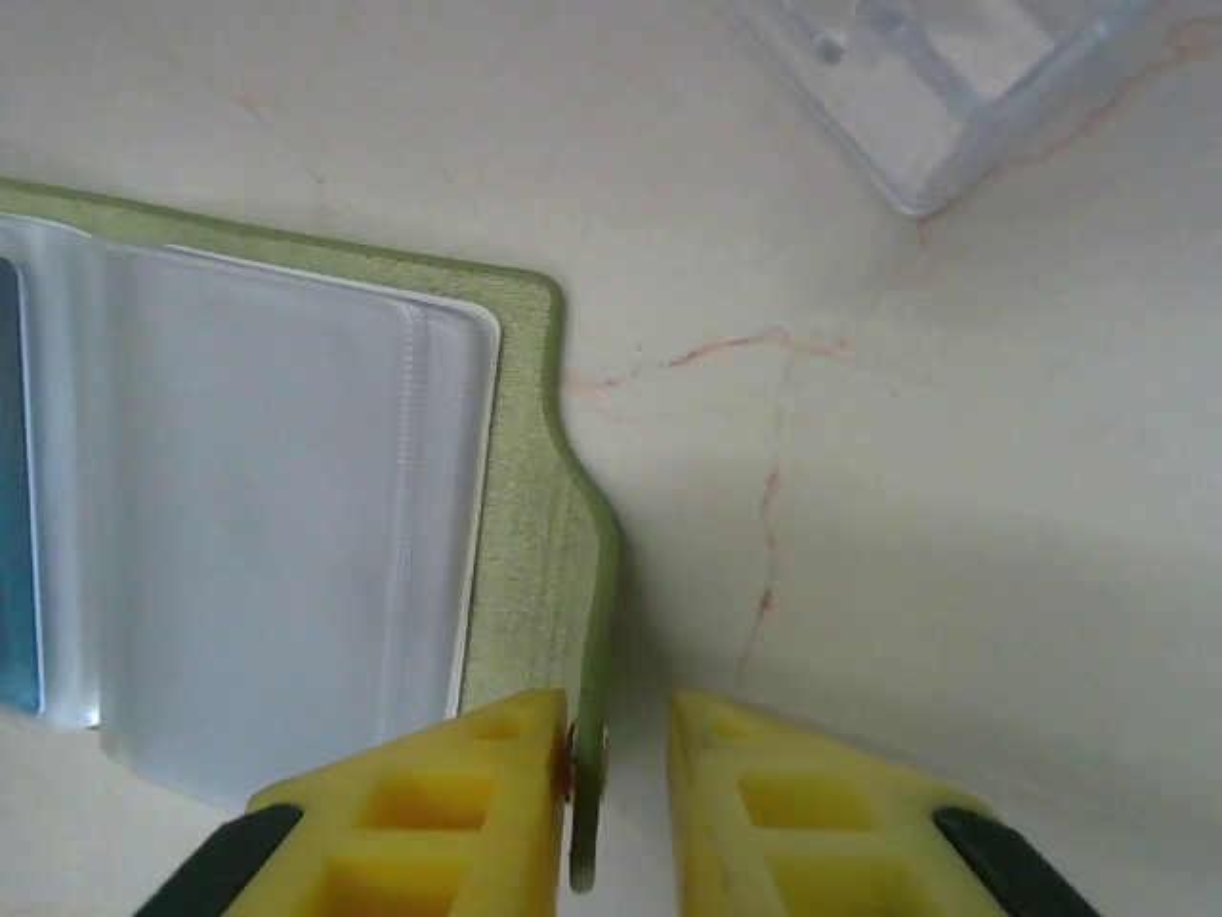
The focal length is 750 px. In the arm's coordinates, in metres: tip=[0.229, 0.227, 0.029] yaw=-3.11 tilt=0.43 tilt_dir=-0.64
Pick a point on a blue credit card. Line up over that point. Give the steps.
Blue credit card: pixel (27, 686)
Spot straight below the gripper: (655, 669)
Offset right in the image ≈ -0.120 m
Offset up in the image ≈ -0.019 m
Image right, in the arm's axes = (cos(yaw), sin(yaw)) = (cos(-3.11), sin(-3.11)) = (-1.000, -0.032)
Image up, in the arm's axes = (-sin(yaw), cos(yaw)) = (0.032, -1.000)
Move = offset right × image right + offset up × image up = -0.120 × (-1.000, -0.032) + (-0.019) × (0.032, -1.000) = (0.119, 0.023) m
Goal = tip + move = (0.229, 0.227) + (0.119, 0.023) = (0.348, 0.250) m
Distance to move = √(0.119² + 0.023²) = 0.121 m
Lined up to begin with (within 0.02 m)? 0.121 ≥ 0.02, so no
